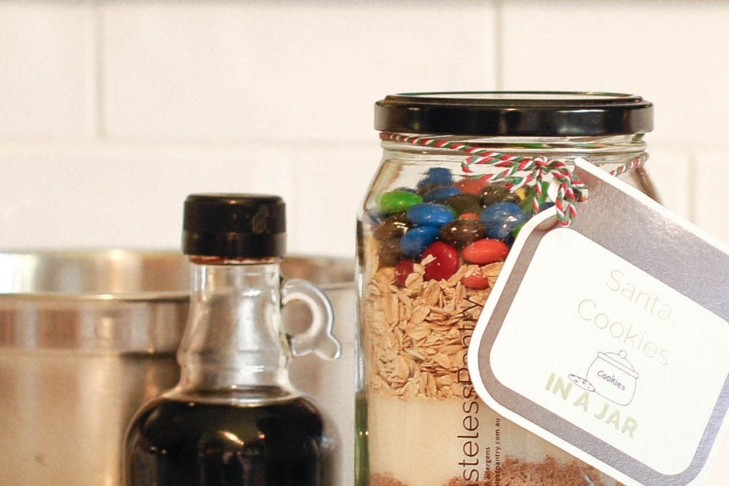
What's the biggest dimension of the black metal jar lid?
=> 7.9 cm
